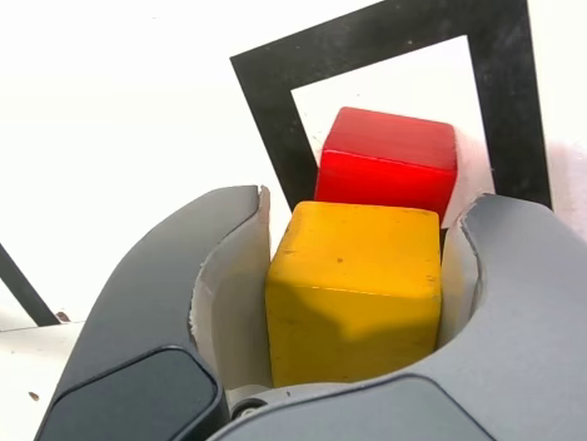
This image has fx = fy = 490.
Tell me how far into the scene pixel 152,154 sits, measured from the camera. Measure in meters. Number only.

0.210

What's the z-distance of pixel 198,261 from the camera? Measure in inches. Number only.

3.5

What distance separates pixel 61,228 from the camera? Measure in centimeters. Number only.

24.5

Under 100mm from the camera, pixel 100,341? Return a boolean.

True

